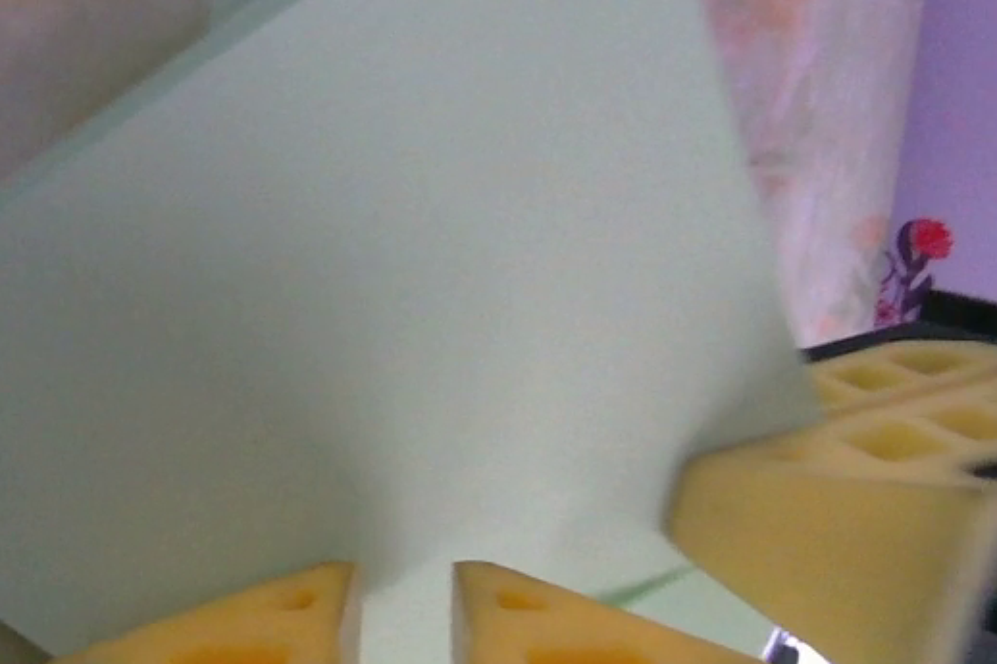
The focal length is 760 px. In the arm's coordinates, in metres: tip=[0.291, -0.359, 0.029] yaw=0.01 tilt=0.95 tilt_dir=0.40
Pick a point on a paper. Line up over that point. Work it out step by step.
Paper: at (399, 291)
Spot straight below the gripper: (399, 549)
Offset right in the picture ≈ -0.003 m
Offset up in the picture ≈ 0.034 m
Picture right, in the arm's axes = (cos(yaw), sin(yaw)) = (cos(0.01), sin(0.01)) = (1.000, 0.010)
Picture up, in the arm's axes = (-sin(yaw), cos(yaw)) = (-0.010, 1.000)
Move = offset right × picture right + offset up × picture up = -0.003 × (1.000, 0.010) + 0.034 × (-0.010, 1.000) = (-0.003, 0.034) m
Target = tip + move = (0.291, -0.359) + (-0.003, 0.034) = (0.288, -0.325) m
Length of the move = √((-0.003)² + 0.034²) = 0.034 m
Lined up before the move (within 0.02 m)? 0.034 ≥ 0.02, so no
